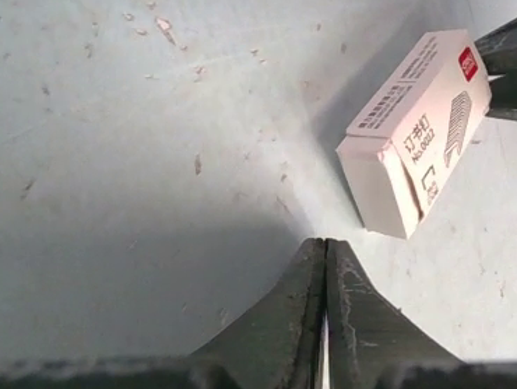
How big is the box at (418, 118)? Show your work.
True size ≈ 6.2 cm
Opposite edges: (362, 217), (468, 32)
Size in pixels = sqrt((468 - 362)^2 + (217 - 32)^2) = 213 px
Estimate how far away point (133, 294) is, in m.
0.117
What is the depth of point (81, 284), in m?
0.109
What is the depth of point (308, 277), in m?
0.114
